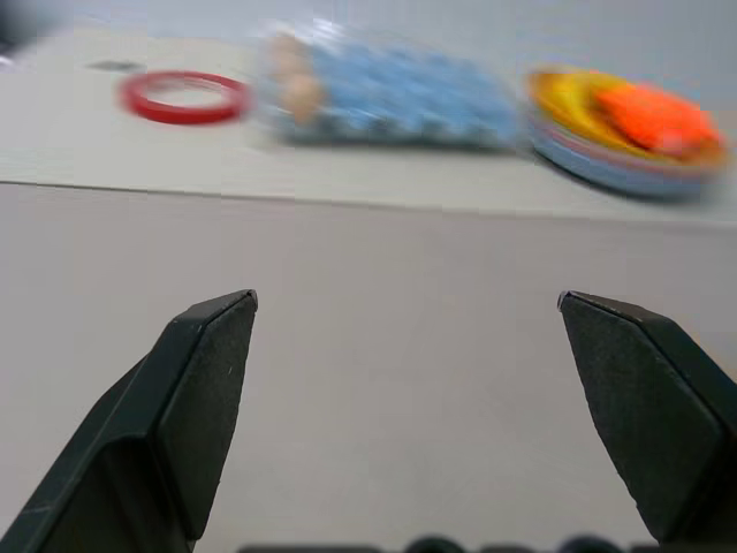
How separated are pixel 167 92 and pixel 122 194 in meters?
0.198

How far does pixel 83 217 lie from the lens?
11.04 inches

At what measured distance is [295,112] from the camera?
0.377 m

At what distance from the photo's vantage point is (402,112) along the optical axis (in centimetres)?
41.1

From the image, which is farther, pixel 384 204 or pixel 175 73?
pixel 175 73

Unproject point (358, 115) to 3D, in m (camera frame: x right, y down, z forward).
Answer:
(-0.009, -0.142, 0.396)

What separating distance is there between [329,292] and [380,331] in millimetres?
40

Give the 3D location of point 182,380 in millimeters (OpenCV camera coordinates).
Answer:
(-27, 15, 65)

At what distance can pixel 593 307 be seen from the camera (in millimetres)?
90

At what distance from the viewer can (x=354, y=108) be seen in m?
0.401

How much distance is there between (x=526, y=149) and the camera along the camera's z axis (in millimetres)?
472

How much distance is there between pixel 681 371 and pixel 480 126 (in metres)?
0.407

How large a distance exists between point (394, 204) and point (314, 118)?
0.110 m

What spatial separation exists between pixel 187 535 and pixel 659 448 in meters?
0.074

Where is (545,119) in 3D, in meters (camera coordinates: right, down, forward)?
(0.159, -0.144, 0.408)

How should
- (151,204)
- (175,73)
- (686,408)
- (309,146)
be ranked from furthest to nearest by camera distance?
(175,73)
(309,146)
(151,204)
(686,408)

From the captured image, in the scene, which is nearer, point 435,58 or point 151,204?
point 151,204

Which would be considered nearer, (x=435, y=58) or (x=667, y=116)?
(x=667, y=116)

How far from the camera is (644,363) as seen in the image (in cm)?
7.3

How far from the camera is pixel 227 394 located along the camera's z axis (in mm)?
82

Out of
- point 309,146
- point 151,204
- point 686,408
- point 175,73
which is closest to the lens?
point 686,408

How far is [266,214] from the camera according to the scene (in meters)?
0.309

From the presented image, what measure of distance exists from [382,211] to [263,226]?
0.088 meters
